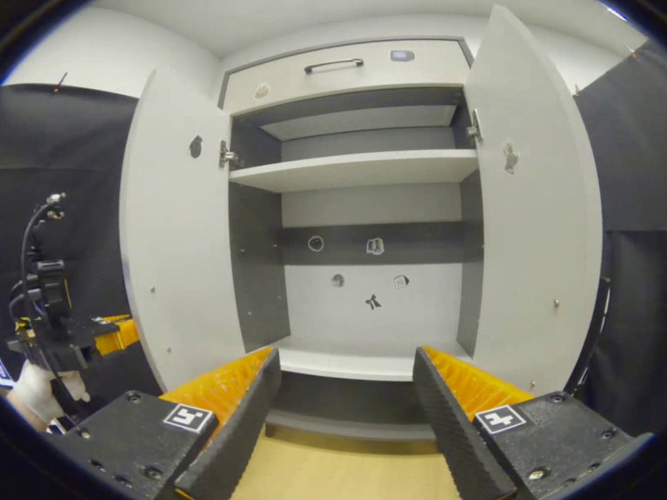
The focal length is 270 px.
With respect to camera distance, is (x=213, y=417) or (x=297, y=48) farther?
(x=297, y=48)

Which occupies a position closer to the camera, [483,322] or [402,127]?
[483,322]

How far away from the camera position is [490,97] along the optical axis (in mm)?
251

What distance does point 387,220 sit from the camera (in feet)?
2.406

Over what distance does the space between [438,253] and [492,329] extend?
15.86 inches

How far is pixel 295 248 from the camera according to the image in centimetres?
79.6

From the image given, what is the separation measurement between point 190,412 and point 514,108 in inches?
14.25

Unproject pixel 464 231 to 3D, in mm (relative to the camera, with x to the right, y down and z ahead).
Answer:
(331, -54, 616)

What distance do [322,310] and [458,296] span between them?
1.357 ft

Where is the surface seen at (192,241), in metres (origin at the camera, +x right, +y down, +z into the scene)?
(-0.241, -0.016, 0.410)

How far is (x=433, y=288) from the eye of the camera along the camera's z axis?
0.727m

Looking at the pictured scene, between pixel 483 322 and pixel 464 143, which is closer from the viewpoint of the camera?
pixel 483 322

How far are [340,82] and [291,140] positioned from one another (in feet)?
1.187

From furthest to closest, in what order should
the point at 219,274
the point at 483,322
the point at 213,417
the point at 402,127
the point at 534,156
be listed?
1. the point at 402,127
2. the point at 219,274
3. the point at 483,322
4. the point at 534,156
5. the point at 213,417

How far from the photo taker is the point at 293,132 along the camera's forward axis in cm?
66.5

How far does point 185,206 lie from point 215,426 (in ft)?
1.351

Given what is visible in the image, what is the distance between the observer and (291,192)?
0.773 meters

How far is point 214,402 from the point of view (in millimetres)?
84

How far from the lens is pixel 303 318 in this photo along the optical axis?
81.6cm

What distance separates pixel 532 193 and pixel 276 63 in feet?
1.841

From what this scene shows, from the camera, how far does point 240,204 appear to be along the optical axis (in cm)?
55.6

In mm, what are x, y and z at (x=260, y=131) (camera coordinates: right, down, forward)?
(-192, -347, 611)

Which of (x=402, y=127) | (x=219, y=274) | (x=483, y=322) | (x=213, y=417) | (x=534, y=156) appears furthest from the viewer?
(x=402, y=127)
